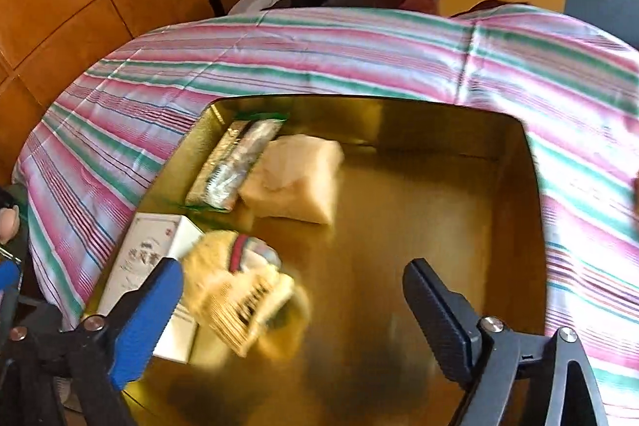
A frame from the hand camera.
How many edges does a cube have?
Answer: Twelve edges
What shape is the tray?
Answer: It is roughly rectangular with rounded corners.
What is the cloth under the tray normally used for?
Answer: It is normally used to cover and protect a surface such as a table.
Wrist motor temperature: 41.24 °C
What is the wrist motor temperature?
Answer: 41.24 °C
I need the width of the pale wrapped cake located at (x=295, y=180). Roughly is fine. Reply in plain English.
Answer: About 0.06 m, judging by the image.
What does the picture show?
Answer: A robot gripper is over a gold-coloured tray holding a few small items, set on a striped cloth.
